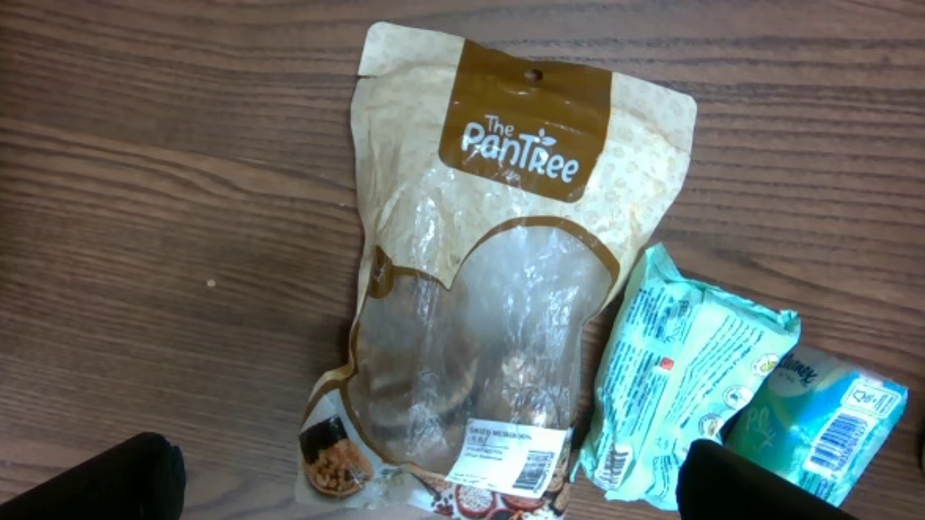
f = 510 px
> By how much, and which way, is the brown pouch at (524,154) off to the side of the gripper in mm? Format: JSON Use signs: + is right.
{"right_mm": 43}
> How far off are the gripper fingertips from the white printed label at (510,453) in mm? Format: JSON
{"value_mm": 146}
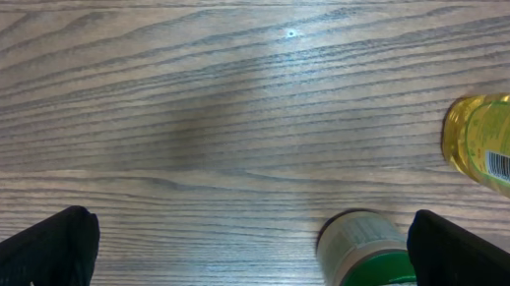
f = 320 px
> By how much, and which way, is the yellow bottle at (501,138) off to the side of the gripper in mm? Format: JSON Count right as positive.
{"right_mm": 148}
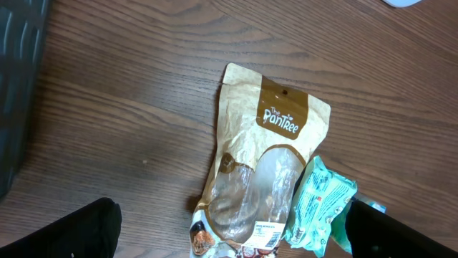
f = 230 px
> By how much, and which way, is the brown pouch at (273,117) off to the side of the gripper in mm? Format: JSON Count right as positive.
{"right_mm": 49}
